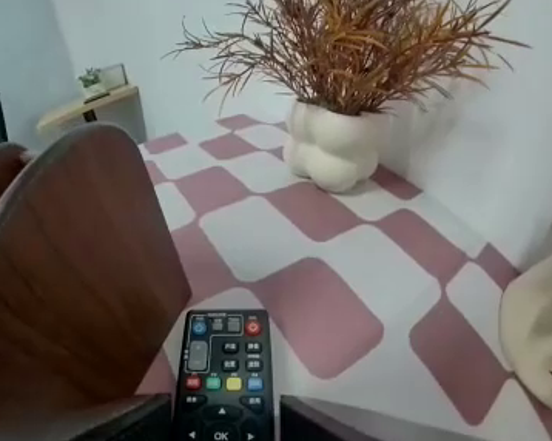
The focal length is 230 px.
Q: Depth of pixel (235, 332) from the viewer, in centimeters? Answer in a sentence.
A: It's roughly 11.0 centimetres from the lens.
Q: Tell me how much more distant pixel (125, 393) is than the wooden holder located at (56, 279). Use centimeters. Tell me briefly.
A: Roughly 3.5 centimetres farther from the camera.
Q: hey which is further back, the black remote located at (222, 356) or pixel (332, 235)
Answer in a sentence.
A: Pixel (332, 235) is more distant.
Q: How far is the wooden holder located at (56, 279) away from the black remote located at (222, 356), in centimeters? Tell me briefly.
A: Straight line: 8.3 centimetres.
